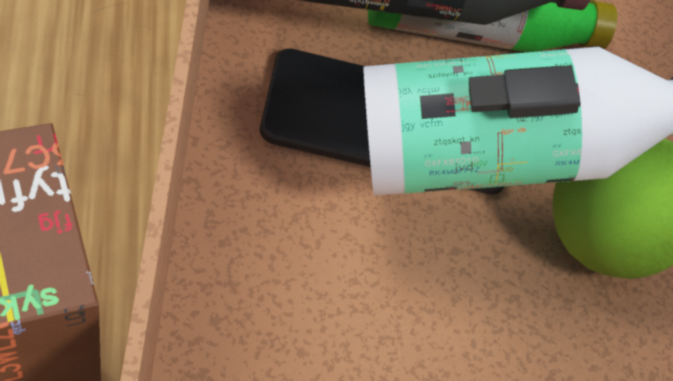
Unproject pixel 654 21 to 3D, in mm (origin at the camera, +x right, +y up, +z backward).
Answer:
(225, 120, -621)

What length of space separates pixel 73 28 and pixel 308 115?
0.15 metres

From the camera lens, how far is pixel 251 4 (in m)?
0.55

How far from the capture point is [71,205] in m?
0.26

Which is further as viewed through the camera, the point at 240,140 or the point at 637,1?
the point at 637,1

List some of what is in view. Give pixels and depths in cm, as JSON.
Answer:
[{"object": "bottle", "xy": [518, 28], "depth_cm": 53.9}]

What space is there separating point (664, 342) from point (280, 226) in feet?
0.71

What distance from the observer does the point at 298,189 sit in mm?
478

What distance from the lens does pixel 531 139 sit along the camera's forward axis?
39.8 cm

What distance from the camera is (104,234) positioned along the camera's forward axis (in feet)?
1.45

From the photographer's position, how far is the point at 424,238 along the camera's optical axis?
0.48 meters

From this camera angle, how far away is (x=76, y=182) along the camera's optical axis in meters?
0.46

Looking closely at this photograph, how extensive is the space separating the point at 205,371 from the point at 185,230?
7.7cm

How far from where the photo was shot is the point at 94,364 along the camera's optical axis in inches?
10.91

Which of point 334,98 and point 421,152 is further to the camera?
point 334,98

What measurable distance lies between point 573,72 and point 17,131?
23.7cm

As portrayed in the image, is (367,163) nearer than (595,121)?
No

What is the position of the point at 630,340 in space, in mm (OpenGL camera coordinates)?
(157, -80, -469)
